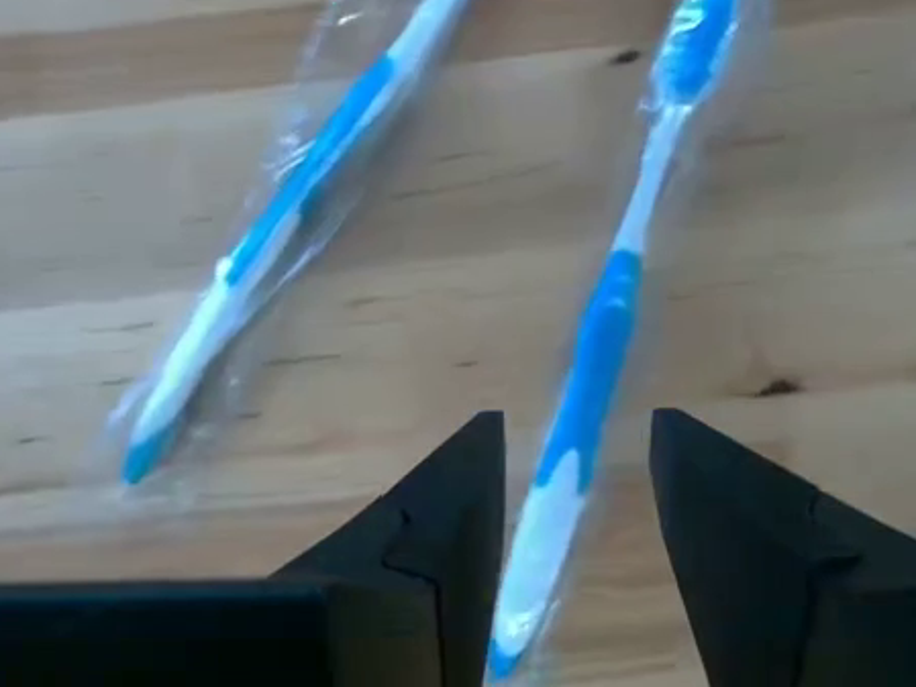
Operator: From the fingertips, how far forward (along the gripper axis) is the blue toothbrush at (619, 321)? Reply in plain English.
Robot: Approximately 0.060 m.
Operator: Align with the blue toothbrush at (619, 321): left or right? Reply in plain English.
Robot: Right, I think.
